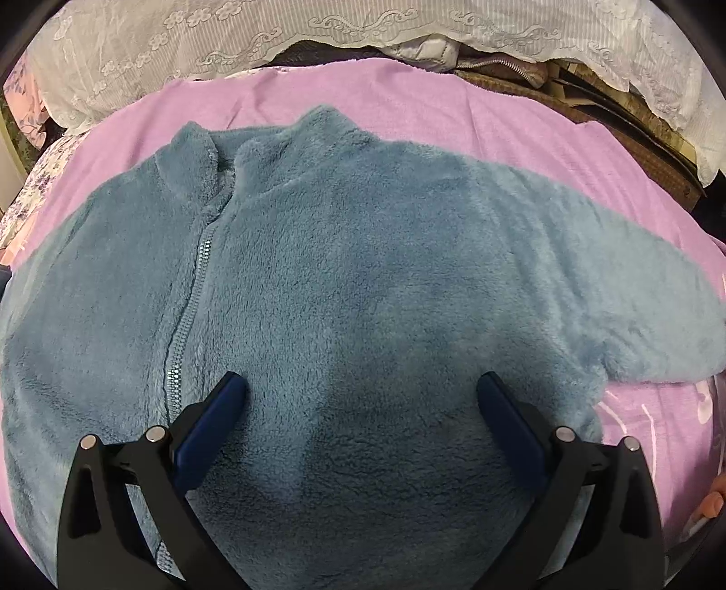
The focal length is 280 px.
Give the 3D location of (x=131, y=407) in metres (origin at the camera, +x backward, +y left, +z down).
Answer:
(-0.085, 0.101, 0.048)

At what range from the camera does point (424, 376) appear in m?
0.10

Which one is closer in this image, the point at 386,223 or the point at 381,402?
the point at 381,402

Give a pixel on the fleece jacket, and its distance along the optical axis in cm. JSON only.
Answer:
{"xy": [340, 282], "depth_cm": 12.1}

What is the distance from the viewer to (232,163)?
6.45 inches

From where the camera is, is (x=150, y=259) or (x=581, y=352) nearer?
(x=581, y=352)

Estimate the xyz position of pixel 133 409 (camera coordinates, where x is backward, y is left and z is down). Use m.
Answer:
(-0.085, 0.099, 0.048)

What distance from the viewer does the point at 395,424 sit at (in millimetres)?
90

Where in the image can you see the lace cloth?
[226,36]

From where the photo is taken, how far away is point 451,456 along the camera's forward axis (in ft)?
0.27

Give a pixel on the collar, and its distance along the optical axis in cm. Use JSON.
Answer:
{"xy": [254, 145], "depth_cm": 16.3}

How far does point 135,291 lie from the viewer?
113 mm

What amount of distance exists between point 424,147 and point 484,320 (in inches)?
4.83

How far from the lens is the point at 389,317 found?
112 mm

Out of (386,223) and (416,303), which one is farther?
(386,223)

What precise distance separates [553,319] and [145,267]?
0.21m

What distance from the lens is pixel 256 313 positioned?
11.4cm

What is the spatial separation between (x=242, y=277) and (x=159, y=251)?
0.199ft

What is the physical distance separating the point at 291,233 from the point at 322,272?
3.0 cm

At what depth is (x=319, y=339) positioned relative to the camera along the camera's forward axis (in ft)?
0.35
